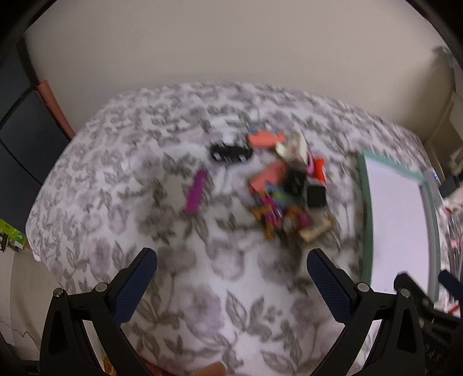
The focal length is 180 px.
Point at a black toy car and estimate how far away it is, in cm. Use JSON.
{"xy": [220, 151], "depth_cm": 29.8}
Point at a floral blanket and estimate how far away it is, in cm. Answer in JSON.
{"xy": [232, 296], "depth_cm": 20.8}
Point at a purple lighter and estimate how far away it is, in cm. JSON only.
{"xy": [195, 195], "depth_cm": 27.9}
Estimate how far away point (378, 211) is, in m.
0.240
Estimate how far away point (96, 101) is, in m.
0.647
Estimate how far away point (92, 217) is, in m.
0.282
